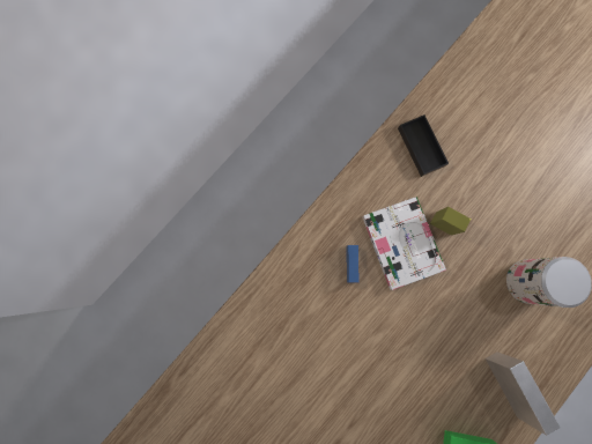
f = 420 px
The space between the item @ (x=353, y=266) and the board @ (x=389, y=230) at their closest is 3 cm.
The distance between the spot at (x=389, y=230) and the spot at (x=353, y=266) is 9 cm.
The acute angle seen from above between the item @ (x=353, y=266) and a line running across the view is 90°.
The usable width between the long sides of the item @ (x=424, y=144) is 4 cm.
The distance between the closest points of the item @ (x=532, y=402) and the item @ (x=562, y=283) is 9 cm.
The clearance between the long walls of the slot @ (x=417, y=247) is 5 cm.
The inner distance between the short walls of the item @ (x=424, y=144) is 9 cm.
